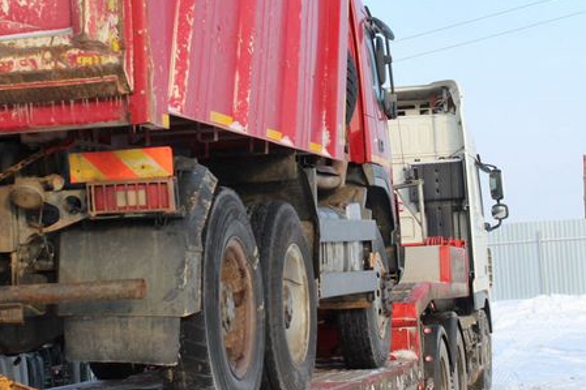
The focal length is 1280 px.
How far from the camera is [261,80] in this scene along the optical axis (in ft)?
23.3

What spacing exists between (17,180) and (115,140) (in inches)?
19.0

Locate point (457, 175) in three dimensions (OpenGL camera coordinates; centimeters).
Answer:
(200, 24, -1554)

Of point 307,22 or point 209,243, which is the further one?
point 307,22

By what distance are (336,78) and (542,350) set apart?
14542 mm

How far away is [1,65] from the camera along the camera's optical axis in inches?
207

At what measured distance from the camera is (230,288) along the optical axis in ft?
21.5

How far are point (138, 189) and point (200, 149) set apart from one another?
1.79 meters

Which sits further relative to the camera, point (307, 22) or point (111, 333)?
point (307, 22)

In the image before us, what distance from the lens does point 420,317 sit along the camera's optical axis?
12.5m

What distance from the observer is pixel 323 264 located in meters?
8.44

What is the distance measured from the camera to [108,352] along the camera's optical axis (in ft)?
18.5

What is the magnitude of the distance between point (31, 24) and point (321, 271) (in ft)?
11.6

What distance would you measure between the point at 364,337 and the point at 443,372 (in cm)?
307

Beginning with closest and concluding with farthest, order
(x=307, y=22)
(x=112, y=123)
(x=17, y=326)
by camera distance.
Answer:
(x=112, y=123), (x=17, y=326), (x=307, y=22)

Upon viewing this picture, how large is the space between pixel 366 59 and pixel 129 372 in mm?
3116

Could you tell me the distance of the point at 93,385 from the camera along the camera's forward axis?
8980mm

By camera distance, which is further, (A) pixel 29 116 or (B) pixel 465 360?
(B) pixel 465 360

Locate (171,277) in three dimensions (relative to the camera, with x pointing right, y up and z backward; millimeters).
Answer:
(-534, -361, -5631)

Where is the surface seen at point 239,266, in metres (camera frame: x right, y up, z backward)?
(-0.28, -0.37, -6.62)

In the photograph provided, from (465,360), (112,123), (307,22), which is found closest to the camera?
(112,123)

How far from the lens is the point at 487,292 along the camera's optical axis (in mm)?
17069

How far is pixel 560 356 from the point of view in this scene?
20635mm
